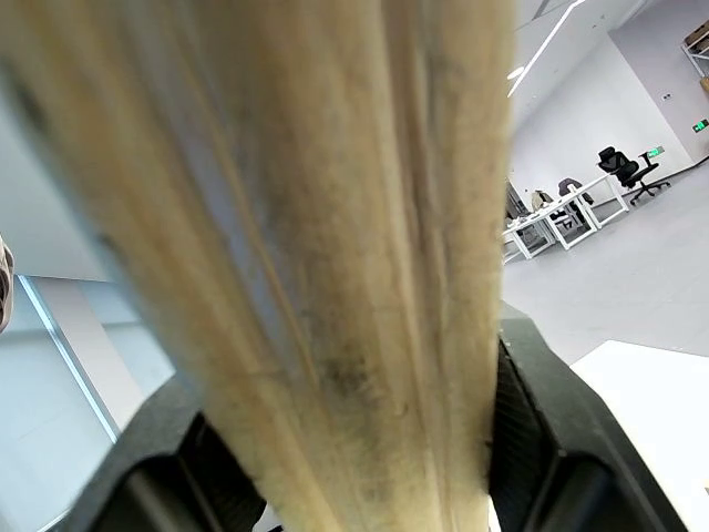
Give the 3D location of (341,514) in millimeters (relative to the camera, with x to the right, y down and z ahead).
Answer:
(-5, 48, 70)

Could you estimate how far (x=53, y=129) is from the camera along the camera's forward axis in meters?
0.038

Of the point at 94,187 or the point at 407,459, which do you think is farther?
the point at 407,459

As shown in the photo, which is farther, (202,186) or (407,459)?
(407,459)

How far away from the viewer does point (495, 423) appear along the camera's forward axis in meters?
0.062

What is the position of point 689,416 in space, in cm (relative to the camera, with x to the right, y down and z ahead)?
(46.6, 19.3, 47.8)

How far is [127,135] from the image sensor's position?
0.121 feet

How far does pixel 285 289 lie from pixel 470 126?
32 millimetres

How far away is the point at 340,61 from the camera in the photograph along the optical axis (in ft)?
0.118

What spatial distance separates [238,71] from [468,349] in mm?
49

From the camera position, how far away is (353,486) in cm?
6.5

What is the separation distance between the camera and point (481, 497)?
72mm

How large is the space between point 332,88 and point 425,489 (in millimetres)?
71

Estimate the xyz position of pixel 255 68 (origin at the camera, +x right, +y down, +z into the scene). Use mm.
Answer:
(-12, -23, 36)

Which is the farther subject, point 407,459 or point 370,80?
point 407,459

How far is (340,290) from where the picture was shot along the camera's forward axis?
4.7cm

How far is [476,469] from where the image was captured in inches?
2.56

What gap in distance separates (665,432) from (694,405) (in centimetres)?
6.7

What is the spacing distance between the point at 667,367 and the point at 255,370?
31.06 inches

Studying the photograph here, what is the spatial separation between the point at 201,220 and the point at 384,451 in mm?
49

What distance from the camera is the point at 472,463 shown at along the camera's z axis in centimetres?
6.4
